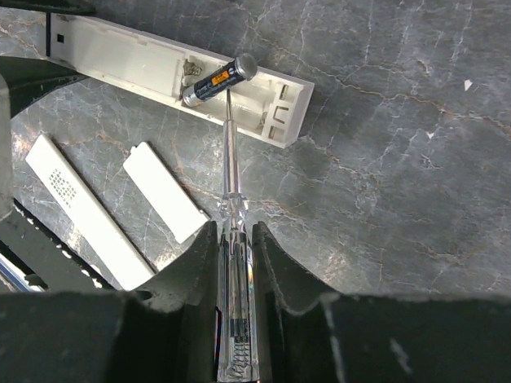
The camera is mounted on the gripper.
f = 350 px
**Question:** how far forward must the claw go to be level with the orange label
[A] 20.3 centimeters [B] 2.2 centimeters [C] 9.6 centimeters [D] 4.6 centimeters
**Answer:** D

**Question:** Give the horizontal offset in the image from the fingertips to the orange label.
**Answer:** 0.5 centimeters left

